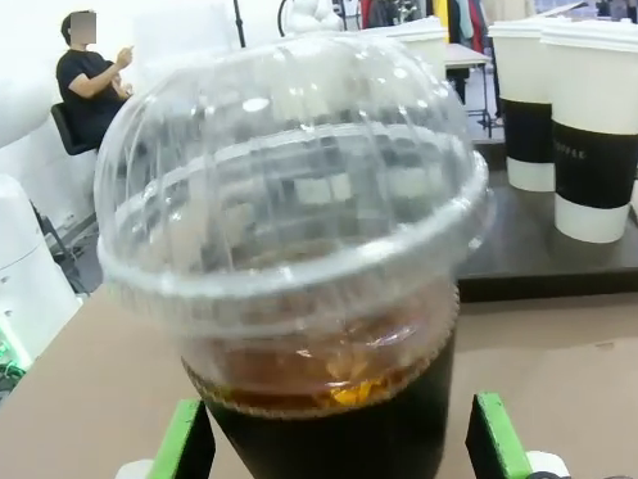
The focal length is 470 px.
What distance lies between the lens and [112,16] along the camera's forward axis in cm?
246.2

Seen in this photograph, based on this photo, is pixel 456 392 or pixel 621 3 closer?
pixel 456 392

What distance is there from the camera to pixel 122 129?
87 mm

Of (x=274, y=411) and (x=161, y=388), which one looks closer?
(x=274, y=411)

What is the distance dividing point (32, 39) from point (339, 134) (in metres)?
2.943

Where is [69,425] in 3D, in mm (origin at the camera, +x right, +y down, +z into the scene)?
(-158, 113, 246)

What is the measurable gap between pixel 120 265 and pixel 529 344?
0.780 ft

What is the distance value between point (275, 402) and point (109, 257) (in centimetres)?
4.3

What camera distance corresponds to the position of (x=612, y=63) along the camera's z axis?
250mm

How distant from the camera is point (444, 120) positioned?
3.25 inches

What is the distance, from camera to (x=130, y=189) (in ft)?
0.270

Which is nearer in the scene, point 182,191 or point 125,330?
point 182,191

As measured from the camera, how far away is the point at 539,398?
20.9 centimetres

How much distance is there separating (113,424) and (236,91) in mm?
240

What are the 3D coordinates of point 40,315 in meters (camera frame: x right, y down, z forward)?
(-0.369, 0.092, 0.531)

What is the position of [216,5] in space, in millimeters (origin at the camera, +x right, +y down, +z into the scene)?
(-526, -1181, 2111)

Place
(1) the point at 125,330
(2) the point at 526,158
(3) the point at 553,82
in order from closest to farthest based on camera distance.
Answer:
1. (3) the point at 553,82
2. (1) the point at 125,330
3. (2) the point at 526,158

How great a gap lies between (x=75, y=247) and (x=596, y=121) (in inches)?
127.45

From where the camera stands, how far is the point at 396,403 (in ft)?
0.303

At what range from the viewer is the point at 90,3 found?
2415 millimetres

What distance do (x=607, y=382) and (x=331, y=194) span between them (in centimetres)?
21.8

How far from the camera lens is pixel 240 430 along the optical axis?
0.099 metres

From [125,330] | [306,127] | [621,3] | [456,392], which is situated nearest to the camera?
[306,127]
